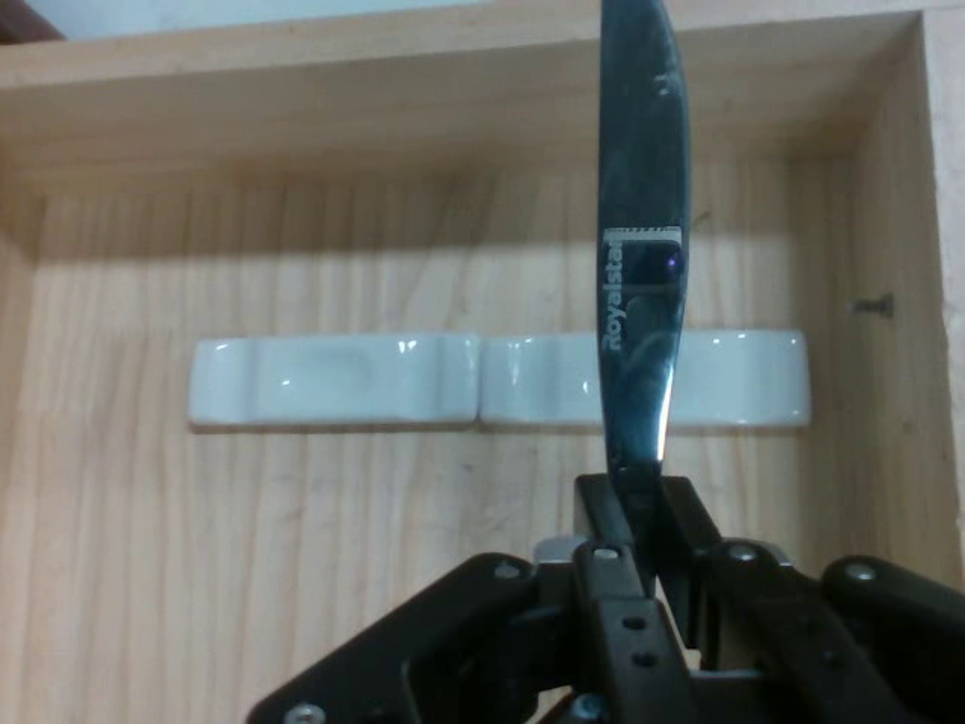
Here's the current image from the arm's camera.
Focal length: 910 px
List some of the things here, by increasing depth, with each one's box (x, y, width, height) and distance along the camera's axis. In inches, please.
- metal screw: [844, 563, 34, 19], 5.2 in
- metal screw: [495, 561, 27, 18], 5.3 in
- metal screw: [728, 545, 29, 18], 5.5 in
- metal screw: [850, 294, 44, 24], 10.9 in
- white ceramic chopstick rest: [481, 330, 330, 97], 12.3 in
- white ceramic chopstick rest: [190, 335, 289, 92], 13.3 in
- wooden box: [0, 0, 965, 724], 13.7 in

